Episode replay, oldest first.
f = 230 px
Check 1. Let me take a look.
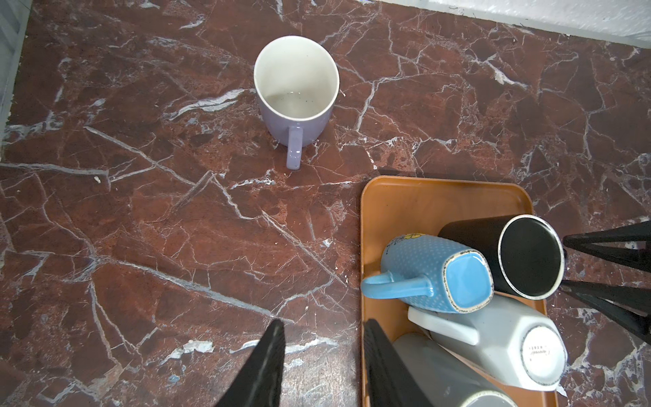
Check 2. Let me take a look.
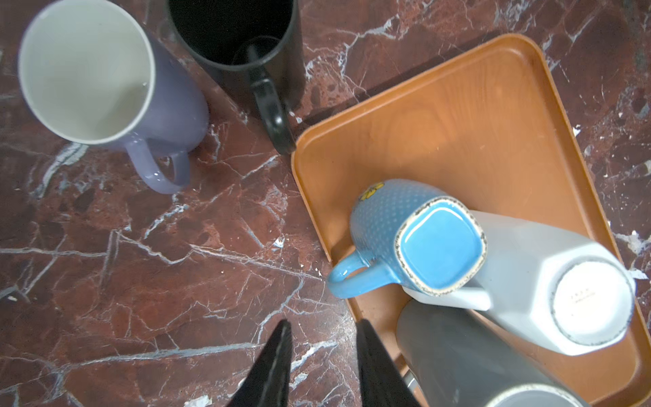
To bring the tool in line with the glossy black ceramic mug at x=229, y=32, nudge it left.
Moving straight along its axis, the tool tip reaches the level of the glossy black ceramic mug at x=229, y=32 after 18.0 centimeters.
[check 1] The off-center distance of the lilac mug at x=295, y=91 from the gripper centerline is 3.5 centimeters to the left.
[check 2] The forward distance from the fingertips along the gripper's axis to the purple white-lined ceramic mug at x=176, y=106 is 12.3 centimeters.
